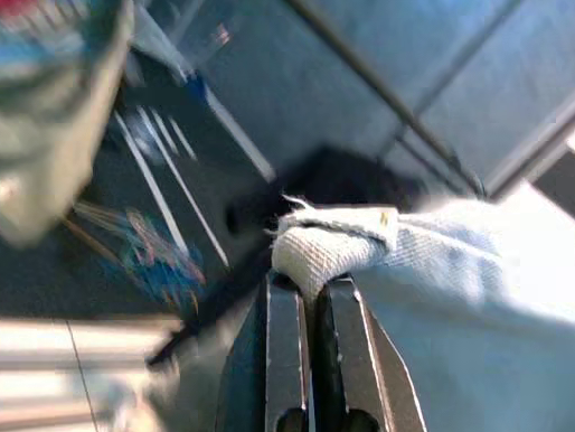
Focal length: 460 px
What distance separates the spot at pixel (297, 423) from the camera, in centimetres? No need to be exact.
Approximately 7 centimetres.
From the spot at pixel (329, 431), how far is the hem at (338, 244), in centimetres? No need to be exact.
It's about 4 centimetres.
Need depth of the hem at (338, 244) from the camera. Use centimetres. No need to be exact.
9 centimetres, roughly.
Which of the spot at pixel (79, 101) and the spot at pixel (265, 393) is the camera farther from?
I'd go with the spot at pixel (79, 101).
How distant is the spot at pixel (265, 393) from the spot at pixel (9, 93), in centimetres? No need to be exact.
Estimated: 40 centimetres.
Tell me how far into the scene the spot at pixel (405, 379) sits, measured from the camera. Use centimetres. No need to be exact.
Somewhere near 7 centimetres.
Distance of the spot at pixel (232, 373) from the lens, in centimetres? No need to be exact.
Depth: 7 centimetres.
